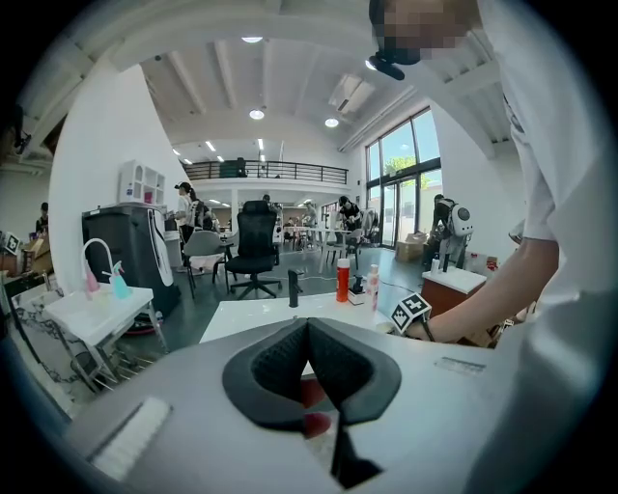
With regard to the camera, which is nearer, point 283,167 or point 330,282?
point 330,282

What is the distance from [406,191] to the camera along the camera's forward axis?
13.127ft

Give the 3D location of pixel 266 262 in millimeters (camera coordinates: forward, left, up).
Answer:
(1461, 424, -171)

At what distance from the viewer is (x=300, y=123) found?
5349 mm

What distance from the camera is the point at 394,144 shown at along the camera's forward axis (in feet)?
13.246

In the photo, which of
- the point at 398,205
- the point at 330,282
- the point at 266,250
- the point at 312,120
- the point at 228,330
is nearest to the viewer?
the point at 228,330

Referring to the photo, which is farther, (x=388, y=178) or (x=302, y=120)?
(x=302, y=120)

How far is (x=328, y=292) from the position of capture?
5.873ft

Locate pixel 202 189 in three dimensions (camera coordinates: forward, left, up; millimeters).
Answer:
(5047, 4394, 2363)

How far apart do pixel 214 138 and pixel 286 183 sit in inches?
146.89

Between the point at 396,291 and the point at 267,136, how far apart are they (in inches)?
280.70

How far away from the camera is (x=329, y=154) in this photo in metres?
6.265

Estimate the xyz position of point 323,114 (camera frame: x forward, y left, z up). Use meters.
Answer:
(4.739, -0.606, 5.423)

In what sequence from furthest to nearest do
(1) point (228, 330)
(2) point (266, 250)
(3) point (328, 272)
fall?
(3) point (328, 272)
(2) point (266, 250)
(1) point (228, 330)

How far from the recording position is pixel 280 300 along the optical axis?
27.47 inches

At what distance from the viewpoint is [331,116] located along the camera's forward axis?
4764mm

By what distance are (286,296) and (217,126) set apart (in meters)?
7.185

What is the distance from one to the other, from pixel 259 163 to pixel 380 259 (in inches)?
245.44

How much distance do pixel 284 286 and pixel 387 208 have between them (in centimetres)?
477.8

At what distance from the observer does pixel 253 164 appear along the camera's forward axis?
590.6cm

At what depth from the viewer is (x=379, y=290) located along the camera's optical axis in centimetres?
183.6

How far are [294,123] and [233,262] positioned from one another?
6826 millimetres

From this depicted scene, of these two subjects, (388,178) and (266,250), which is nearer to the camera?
(266,250)
